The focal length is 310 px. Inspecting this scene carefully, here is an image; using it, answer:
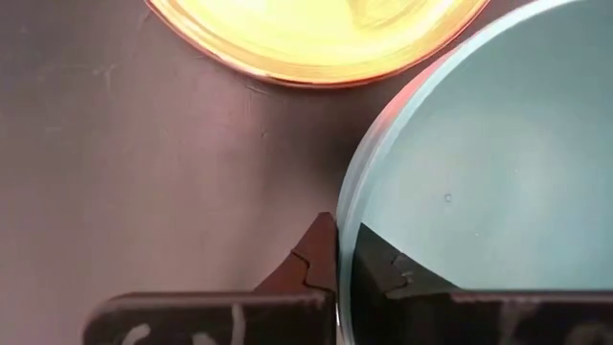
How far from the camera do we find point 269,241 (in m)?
0.250

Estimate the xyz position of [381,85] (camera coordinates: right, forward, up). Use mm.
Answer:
(55, 235, 68)

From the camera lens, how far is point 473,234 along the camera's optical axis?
5.12 inches

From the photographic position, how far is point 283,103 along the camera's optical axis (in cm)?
23.0

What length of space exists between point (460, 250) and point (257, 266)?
0.551ft

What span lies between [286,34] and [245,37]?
0.028m

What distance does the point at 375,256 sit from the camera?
0.073 meters

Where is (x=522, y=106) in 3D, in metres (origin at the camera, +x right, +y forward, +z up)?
(0.079, 0.114, 0.026)

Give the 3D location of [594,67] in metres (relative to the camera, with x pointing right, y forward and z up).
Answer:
(0.098, 0.105, 0.037)

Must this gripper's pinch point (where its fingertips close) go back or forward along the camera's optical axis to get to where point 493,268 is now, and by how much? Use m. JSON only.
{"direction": "forward", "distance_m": 0.023}

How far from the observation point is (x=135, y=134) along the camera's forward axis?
8.78 inches

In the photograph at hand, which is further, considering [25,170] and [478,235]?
[25,170]

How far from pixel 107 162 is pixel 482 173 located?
0.784 ft

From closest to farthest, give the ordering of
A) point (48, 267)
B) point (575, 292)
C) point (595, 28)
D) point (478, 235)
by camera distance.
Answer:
point (575, 292) < point (595, 28) < point (478, 235) < point (48, 267)

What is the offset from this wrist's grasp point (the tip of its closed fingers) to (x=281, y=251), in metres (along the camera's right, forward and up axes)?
(-0.033, 0.143, -0.043)

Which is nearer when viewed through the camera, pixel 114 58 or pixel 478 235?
pixel 478 235

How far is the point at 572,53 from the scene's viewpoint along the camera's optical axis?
0.101m

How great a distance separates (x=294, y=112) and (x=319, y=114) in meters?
0.019

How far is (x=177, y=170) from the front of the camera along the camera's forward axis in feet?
0.758

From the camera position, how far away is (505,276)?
13.4 centimetres

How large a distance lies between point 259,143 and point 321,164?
50mm

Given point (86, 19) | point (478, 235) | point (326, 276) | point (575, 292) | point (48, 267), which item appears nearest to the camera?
point (575, 292)

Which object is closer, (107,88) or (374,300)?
(374,300)

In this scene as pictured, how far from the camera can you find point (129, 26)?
21.0 cm

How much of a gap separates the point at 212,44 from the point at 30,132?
145mm

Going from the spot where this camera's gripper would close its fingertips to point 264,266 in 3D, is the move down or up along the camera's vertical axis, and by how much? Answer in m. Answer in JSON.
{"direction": "down", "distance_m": 0.056}

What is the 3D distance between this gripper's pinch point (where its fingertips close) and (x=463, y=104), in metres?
0.063
